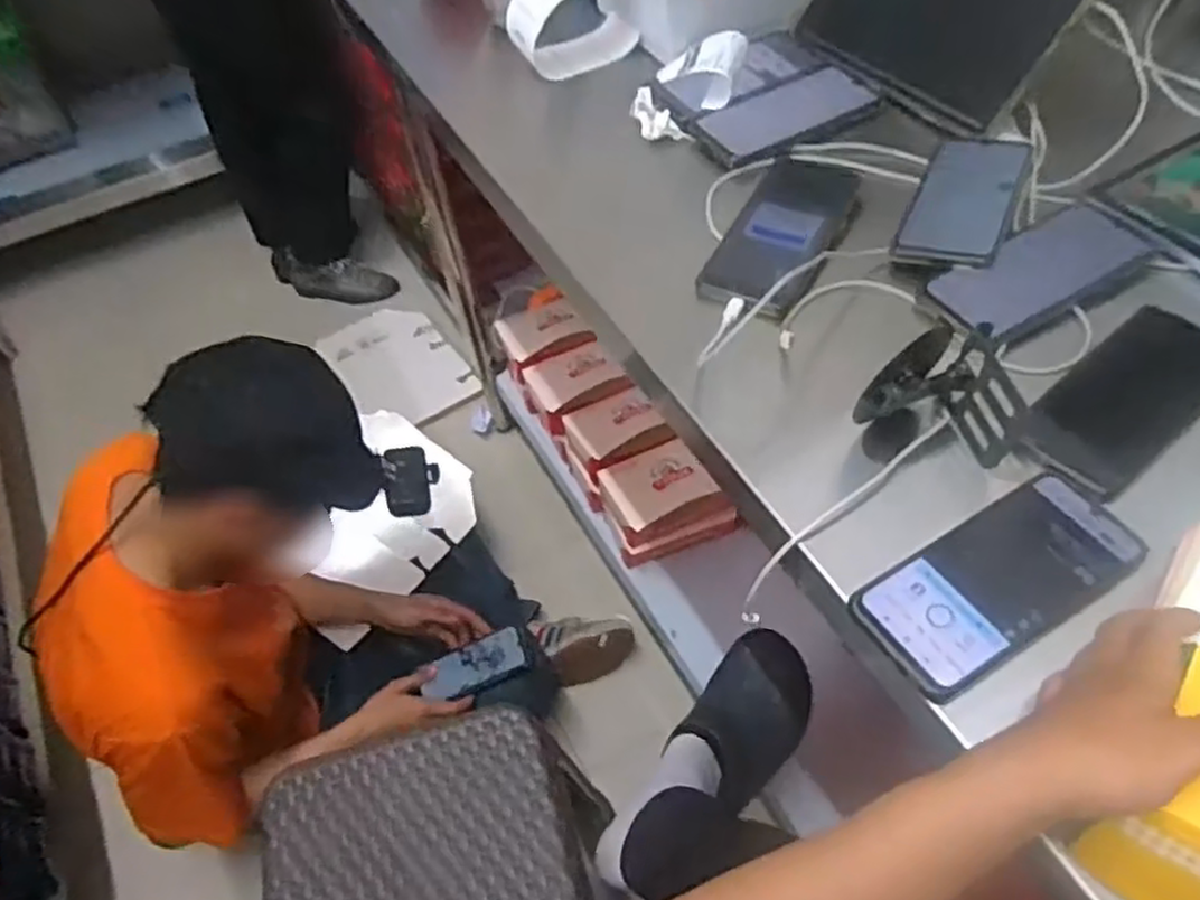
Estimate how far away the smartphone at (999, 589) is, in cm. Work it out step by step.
Edge pixels: (891, 656), (1108, 509)
True size parallel to the image plane ≈ 15.4 cm
Size in the image = √((1108 - 891)² + (656 - 509)²) = 262 px
Focal length ≈ 830 px
Depth = focal length × true size / size in the image = 830 × 15.4 / 262 = 48.8 cm
